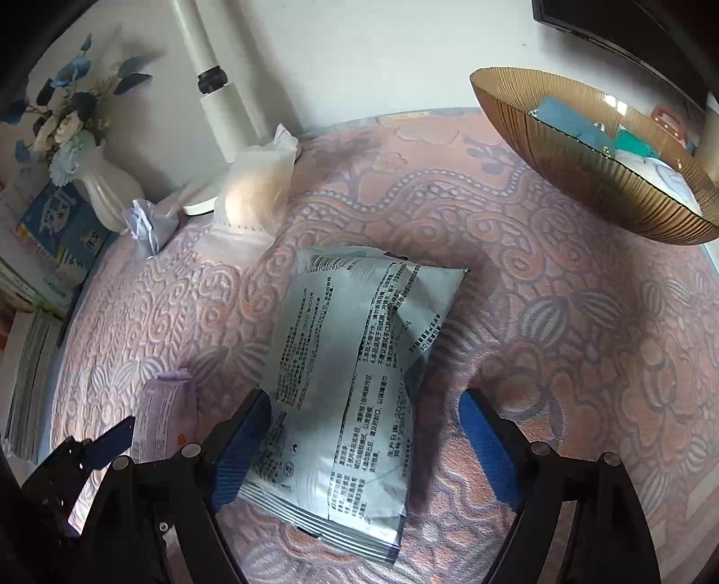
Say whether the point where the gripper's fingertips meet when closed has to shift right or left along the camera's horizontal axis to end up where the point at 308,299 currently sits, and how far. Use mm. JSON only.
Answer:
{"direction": "left", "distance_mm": 26}

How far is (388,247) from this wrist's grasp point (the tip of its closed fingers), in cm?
8.9

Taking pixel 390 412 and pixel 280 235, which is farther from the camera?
pixel 280 235

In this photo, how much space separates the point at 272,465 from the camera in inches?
3.97

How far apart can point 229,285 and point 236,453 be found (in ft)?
0.44

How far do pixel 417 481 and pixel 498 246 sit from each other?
0.14 m

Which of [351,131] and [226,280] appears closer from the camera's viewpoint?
[226,280]

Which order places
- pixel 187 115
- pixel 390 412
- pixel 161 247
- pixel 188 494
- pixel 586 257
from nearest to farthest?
pixel 188 494 < pixel 390 412 < pixel 586 257 < pixel 161 247 < pixel 187 115

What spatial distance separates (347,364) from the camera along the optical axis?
10.2 cm

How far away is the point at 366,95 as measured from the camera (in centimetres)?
28.4

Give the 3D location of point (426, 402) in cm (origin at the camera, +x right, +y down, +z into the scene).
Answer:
(2.9, 3.7, 11.8)

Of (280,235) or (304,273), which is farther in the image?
(280,235)

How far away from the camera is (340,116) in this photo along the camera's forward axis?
0.31 m

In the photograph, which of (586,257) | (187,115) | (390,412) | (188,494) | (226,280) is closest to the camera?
(188,494)

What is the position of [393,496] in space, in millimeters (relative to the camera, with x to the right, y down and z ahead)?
(11, 65, 87)

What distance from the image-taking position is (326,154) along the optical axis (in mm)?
245

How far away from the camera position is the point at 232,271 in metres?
0.19

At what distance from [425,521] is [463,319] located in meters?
0.10

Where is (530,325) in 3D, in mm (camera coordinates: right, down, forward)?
(86, 3, 123)

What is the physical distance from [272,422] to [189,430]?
0.07 m

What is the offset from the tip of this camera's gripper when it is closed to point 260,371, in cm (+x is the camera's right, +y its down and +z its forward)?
(-5.7, -0.8, 1.3)

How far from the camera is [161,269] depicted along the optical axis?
213 mm

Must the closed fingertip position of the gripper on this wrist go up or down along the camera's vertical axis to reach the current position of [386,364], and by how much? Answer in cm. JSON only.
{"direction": "up", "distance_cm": 2.0}

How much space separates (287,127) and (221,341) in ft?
1.07

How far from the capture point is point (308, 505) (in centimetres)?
9.4

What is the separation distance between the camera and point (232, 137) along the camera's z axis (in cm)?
24.9

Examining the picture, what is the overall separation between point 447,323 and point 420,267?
36mm
